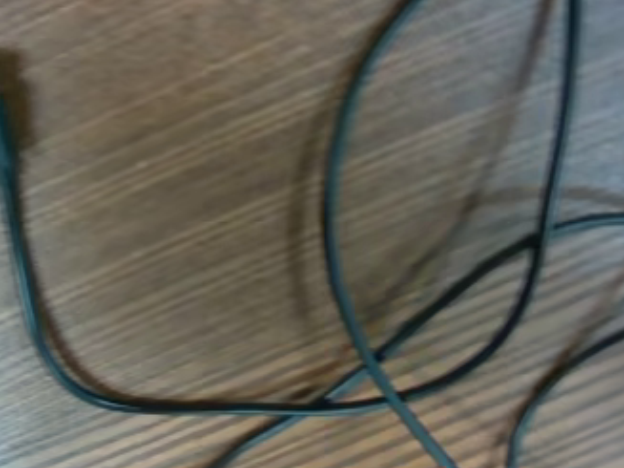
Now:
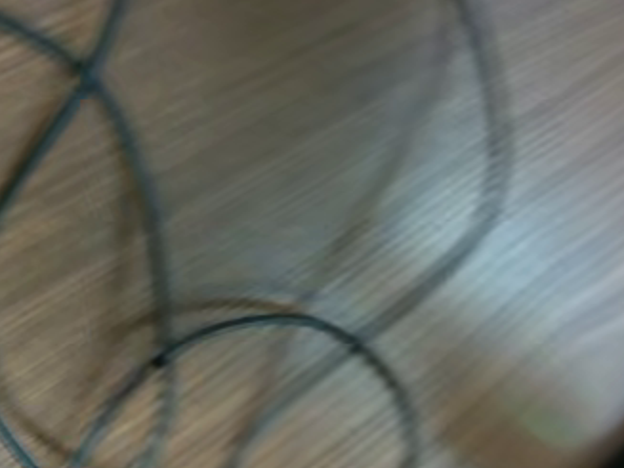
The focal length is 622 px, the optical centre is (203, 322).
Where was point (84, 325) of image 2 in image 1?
[441, 184]
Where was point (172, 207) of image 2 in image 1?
[586, 53]
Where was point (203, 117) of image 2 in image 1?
out of view
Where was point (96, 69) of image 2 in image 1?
out of view
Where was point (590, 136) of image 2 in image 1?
out of view
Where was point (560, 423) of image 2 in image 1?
out of view
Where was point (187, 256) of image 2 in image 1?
[581, 122]
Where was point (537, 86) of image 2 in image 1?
out of view
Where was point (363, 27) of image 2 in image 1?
out of view
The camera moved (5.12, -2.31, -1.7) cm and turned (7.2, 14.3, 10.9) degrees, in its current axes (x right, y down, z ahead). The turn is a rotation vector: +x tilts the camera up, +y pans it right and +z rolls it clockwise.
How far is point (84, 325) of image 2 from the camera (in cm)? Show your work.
Same point in image 1: (441, 184)
Lens distortion: small
Corrected for the turn = (441, 184) rotated by (-7.2, -14.3, -10.9) degrees = (253, 244)
Shift in x = 253 - 84 = 169 px
Pixels from centre = 253 - 203 = 50 px
Depth = (focal length · move right - pixels from centre · move ahead) / shift = (622 · 5.12 - 50 · (-1.7)) / 169 = (3184.64 - (-85)) / 169 = 3269.64 / 169 = 19.3 cm
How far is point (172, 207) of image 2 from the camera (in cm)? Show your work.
Same point in image 1: (586, 53)
Lens distortion: small
Corrected for the turn = (586, 53) rotated by (-7.2, -14.3, -10.9) degrees = (345, 119)
Shift in x = 345 - 172 = 173 px
Pixels from centre = 345 - 203 = 142 px
Depth = (focal length · move right - pixels from centre · move ahead) / shift = (622 · 5.12 - 142 · (-1.7)) / 173 = (3184.64 - (-241.4)) / 173 = 3426.04 / 173 = 19.8 cm
